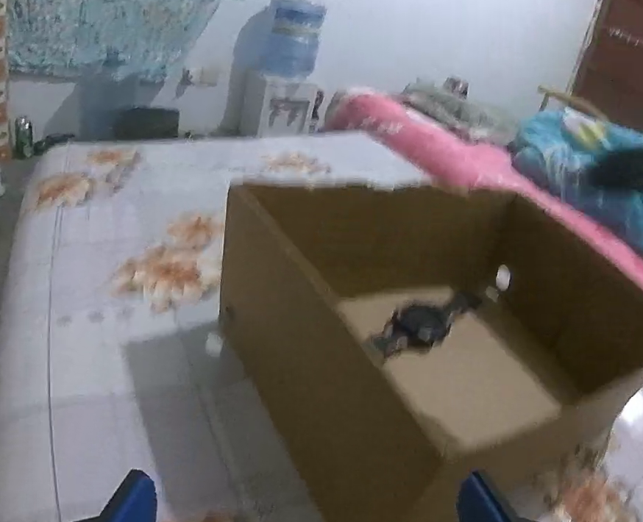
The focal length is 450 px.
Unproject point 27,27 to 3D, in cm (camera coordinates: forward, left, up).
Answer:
(147.7, 121.6, 110.8)

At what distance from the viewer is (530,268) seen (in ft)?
1.385

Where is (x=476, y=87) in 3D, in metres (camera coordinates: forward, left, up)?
(2.545, -0.936, 1.105)

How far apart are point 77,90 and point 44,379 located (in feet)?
6.389

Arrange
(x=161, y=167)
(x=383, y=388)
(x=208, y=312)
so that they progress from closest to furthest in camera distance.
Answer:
1. (x=383, y=388)
2. (x=208, y=312)
3. (x=161, y=167)

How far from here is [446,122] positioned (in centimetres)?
94.6

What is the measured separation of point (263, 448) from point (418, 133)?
72.9 cm

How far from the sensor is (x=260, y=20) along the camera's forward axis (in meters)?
1.914

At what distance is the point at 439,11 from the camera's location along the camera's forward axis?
2.179m

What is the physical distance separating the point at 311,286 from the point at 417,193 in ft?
0.637

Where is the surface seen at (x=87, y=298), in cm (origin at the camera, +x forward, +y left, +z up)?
(32.9, 18.7, -2.3)

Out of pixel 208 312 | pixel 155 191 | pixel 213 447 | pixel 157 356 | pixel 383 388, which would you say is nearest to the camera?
pixel 383 388

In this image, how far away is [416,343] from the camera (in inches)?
14.09

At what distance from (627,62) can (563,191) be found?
249.2 centimetres

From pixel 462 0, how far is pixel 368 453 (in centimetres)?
267.1

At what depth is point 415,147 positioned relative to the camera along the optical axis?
0.816 meters

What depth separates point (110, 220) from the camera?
0.441 meters

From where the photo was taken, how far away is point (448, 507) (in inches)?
7.10

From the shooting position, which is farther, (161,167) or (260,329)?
(161,167)

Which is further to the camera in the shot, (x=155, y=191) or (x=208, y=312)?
(x=155, y=191)

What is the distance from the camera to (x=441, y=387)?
0.328m

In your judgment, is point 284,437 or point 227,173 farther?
point 227,173

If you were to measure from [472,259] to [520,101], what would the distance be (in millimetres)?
2767
